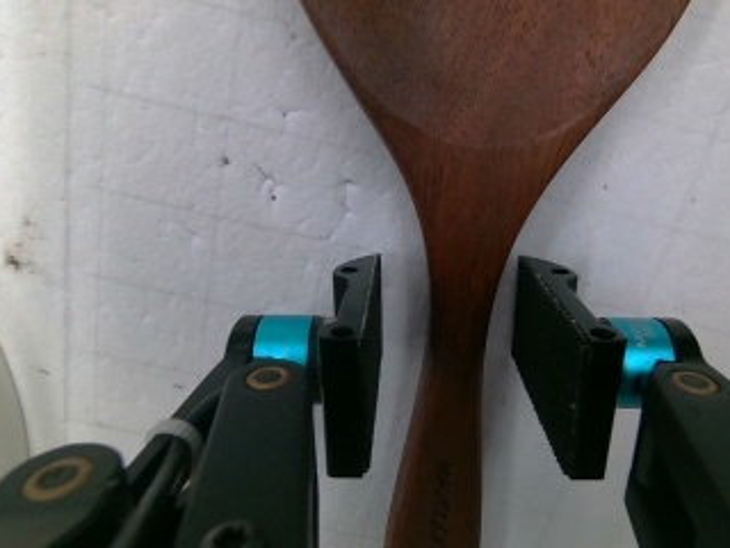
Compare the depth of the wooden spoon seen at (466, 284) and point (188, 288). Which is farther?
point (188, 288)

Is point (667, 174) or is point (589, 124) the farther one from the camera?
point (667, 174)

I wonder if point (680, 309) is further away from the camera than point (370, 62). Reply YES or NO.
YES

